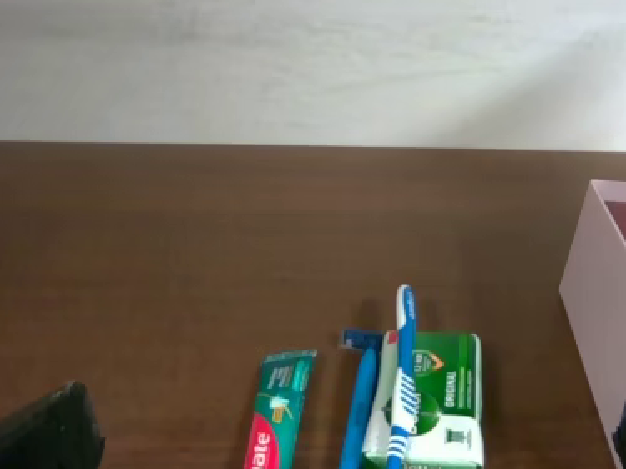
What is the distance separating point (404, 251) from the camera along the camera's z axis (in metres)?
0.439

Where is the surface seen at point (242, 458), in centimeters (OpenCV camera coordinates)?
(-3.5, 11.3, 28.2)

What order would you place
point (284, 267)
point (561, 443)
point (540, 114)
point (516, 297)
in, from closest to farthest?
point (561, 443)
point (516, 297)
point (284, 267)
point (540, 114)

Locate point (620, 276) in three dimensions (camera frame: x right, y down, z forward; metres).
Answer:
(0.165, 0.023, 0.277)

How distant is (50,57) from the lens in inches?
22.98

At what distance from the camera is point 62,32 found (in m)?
0.569

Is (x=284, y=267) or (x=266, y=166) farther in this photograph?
(x=266, y=166)

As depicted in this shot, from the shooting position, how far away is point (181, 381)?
1.073ft

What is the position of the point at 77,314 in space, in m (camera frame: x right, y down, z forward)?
(-0.157, 0.053, 0.380)

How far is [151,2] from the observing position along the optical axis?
54.9cm

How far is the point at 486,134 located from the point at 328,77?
0.631 feet

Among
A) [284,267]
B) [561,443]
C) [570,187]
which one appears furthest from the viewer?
[570,187]

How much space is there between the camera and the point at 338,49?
0.564 meters

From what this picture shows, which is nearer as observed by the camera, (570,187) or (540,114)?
(570,187)

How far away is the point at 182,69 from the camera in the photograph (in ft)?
1.915

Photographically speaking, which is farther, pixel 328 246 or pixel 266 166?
pixel 266 166

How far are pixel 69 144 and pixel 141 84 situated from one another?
11.0 cm

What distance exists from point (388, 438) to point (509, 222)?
285 millimetres

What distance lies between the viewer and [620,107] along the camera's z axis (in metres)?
0.579

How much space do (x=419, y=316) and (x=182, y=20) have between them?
1.277 ft

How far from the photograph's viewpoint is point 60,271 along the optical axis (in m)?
0.421

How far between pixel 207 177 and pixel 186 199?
1.83 inches

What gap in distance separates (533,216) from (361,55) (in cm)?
24.3
